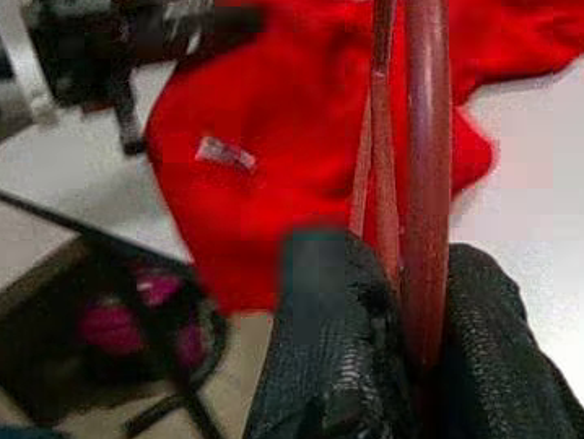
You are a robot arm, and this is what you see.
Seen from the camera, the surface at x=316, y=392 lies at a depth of 0.059 meters.
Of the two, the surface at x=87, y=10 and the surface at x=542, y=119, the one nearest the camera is the surface at x=87, y=10.
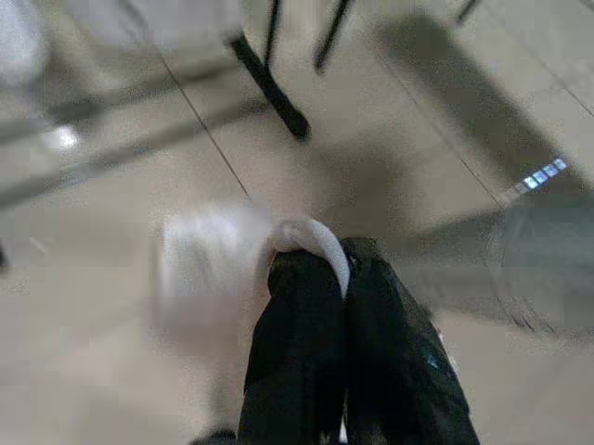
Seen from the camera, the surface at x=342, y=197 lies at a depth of 0.874 meters.
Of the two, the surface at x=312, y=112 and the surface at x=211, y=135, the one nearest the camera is the surface at x=211, y=135.
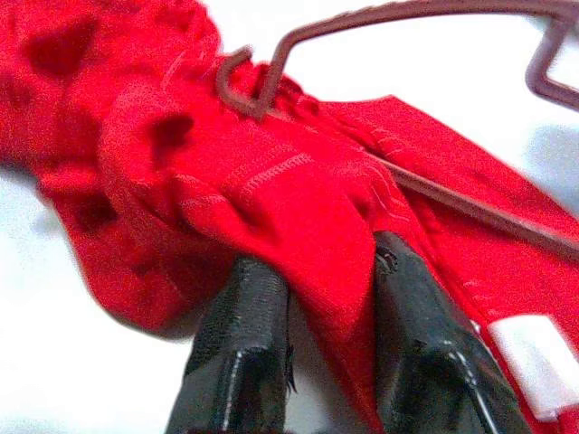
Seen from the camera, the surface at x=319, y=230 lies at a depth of 0.076 meters.
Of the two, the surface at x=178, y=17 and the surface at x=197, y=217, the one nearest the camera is the surface at x=197, y=217.
